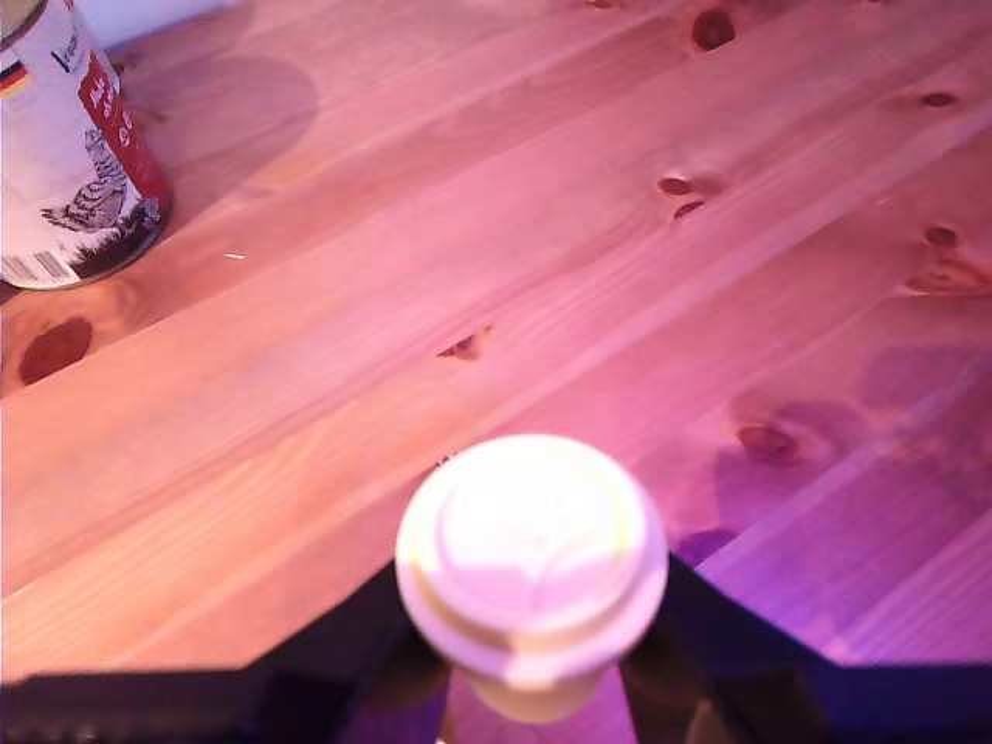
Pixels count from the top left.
what is distance of the pale cream plastic coffee capsule @ (530, 566) to the camera
Measure in millimeters. Answer in JSON.
Answer:
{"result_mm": 82}
will need to grip the pale cream plastic coffee capsule @ (530, 566), how wide is it
Measure in millimeters. Answer in JSON.
Answer:
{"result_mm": 32}
